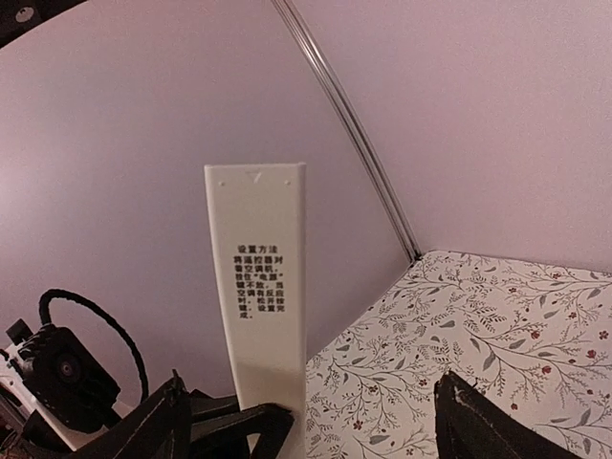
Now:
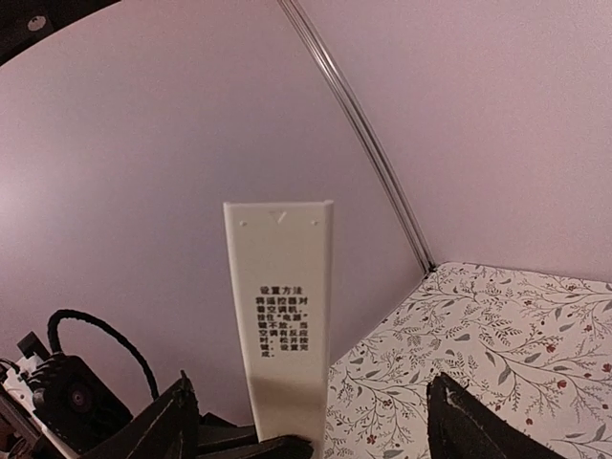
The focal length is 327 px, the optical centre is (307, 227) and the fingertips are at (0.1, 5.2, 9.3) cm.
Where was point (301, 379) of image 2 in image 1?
[279, 343]
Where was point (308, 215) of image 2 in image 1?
[282, 176]
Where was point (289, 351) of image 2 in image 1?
[266, 312]
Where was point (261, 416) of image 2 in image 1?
[242, 385]
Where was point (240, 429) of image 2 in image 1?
[223, 400]
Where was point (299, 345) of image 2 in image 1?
[276, 306]
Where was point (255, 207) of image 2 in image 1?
[233, 168]
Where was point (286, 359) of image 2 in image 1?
[263, 320]
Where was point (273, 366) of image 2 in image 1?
[251, 329]
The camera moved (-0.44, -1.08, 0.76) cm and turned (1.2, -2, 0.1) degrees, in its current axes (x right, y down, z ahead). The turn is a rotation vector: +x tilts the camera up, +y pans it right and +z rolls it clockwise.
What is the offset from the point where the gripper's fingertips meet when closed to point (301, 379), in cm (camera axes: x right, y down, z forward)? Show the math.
Same point in image 1: (279, 343)
Lens distortion: too large to triangulate
Depth ≈ 10.3 cm
Right of the camera ≈ -0.2 cm
Down from the camera ≈ 5.2 cm
Offset = (right, down, depth) - fingertips = (-0.2, 5.2, 10.3) - (0.1, 5.2, 9.3) = (-0.3, 0.0, 1.0) cm
Would the fingertips close on that exact spot? maybe
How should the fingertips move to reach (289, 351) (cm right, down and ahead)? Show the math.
Same point in image 1: (266, 312)
Lens distortion: too large to triangulate
Depth ≈ 9.9 cm
Right of the camera ≈ -0.6 cm
Down from the camera ≈ 4.0 cm
Offset = (right, down, depth) - fingertips = (-0.6, 4.0, 9.9) - (0.1, 5.2, 9.3) = (-0.7, -1.2, 0.6) cm
Would the fingertips close on that exact spot? maybe
